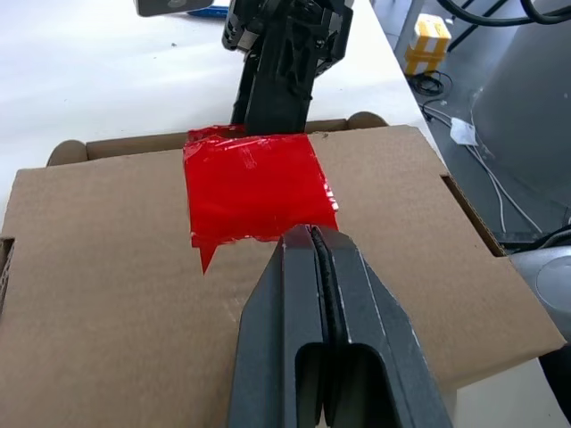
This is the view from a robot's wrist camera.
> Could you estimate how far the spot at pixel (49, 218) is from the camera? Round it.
5 inches
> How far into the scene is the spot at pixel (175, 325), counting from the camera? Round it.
4 inches
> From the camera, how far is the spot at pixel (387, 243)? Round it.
5 inches
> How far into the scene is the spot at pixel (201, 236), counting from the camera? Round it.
4 inches
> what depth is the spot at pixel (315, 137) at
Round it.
6 inches
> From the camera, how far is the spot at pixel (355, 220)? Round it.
5 inches
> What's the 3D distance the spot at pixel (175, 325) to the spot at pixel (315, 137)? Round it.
4 inches
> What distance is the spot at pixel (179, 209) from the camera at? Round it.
5 inches
